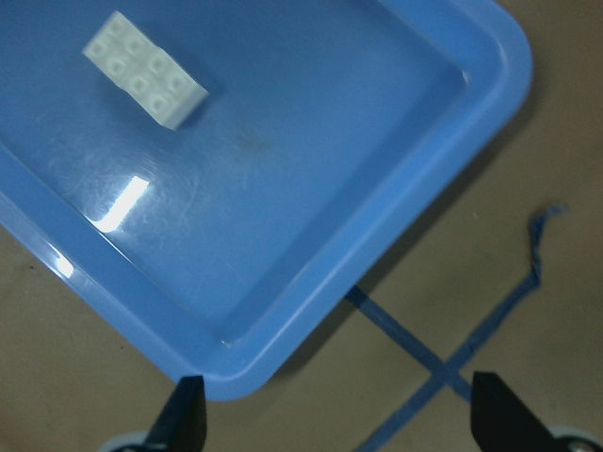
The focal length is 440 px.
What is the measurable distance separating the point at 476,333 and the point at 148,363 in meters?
0.20

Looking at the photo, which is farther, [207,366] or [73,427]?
[73,427]

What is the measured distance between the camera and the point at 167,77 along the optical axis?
24.9cm

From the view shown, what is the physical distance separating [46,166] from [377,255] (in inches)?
8.61

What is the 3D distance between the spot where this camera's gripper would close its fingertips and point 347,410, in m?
0.12

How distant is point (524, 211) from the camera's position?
0.25 meters

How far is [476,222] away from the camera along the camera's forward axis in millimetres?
254

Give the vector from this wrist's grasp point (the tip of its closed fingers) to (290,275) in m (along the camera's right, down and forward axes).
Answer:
(-0.020, -0.027, 0.107)

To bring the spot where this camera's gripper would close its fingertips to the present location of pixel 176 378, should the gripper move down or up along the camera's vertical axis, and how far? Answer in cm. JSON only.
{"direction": "down", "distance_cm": 2.9}

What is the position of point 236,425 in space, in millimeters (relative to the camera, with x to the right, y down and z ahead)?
(-42, 127, 278)

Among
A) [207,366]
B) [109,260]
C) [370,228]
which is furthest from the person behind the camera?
[109,260]

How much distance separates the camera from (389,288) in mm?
262

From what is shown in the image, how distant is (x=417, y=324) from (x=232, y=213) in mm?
131

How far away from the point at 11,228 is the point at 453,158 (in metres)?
0.25

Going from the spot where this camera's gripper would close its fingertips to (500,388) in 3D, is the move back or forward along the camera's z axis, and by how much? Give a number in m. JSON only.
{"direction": "back", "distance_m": 0.030}

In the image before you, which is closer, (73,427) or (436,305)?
(436,305)

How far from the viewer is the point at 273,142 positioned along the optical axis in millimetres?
265

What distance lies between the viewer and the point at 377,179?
0.26 m

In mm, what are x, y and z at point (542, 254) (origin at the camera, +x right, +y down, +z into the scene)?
(137, 16, 250)

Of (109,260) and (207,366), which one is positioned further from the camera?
(109,260)

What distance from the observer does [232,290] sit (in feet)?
0.90

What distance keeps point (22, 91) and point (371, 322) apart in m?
0.27

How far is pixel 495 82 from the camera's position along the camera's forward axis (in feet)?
0.73

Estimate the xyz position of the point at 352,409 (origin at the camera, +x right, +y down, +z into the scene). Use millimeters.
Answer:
(30, 112, 269)

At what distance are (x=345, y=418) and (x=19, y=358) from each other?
22.1 cm

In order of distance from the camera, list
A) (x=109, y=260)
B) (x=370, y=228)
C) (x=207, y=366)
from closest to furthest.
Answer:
1. (x=370, y=228)
2. (x=207, y=366)
3. (x=109, y=260)

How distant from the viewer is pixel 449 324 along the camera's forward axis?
25.9 centimetres
